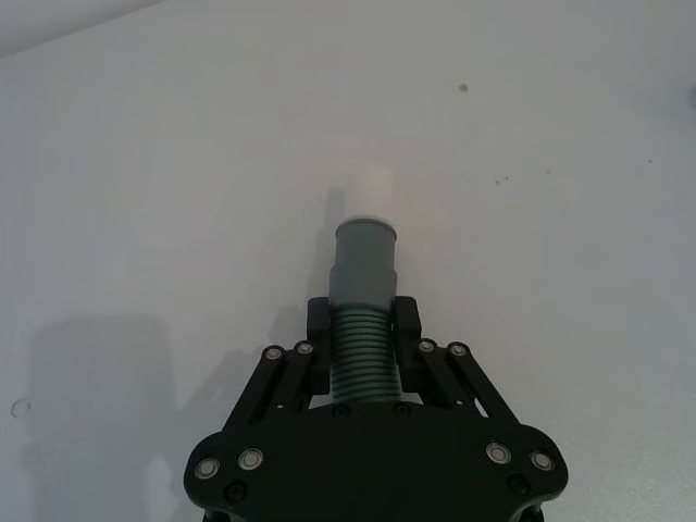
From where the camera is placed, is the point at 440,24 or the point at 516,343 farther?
the point at 440,24

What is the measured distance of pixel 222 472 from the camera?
98mm

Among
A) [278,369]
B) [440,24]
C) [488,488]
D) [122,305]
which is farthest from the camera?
[440,24]

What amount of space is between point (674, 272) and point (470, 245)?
91 millimetres

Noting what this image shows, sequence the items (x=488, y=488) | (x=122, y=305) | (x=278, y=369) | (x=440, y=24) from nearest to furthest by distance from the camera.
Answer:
(x=488, y=488)
(x=278, y=369)
(x=122, y=305)
(x=440, y=24)

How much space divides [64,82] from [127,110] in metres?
0.061

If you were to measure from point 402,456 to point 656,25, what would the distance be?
32.0cm

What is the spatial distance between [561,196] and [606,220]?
2.3 centimetres

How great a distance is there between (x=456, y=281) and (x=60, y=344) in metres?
0.185

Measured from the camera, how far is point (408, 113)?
0.254m

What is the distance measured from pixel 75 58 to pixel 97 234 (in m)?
0.160

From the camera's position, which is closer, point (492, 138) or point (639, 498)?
point (639, 498)

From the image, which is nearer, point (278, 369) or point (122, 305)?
point (278, 369)

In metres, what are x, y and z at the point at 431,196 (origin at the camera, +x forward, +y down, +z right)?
(0.224, -0.035, 0.044)

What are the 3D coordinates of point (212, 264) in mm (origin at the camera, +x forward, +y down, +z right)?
(209, 1, -66)

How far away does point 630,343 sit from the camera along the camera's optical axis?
0.181 metres

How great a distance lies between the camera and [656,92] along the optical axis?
0.247m

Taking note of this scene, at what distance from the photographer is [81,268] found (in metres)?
0.213

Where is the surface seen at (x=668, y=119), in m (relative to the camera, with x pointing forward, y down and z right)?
(0.236, -0.080, 0.179)

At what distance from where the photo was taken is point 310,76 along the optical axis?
0.273 metres

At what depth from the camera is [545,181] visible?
22.0 cm

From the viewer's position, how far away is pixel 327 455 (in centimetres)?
10.2

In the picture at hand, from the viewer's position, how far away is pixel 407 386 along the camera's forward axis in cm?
15.1
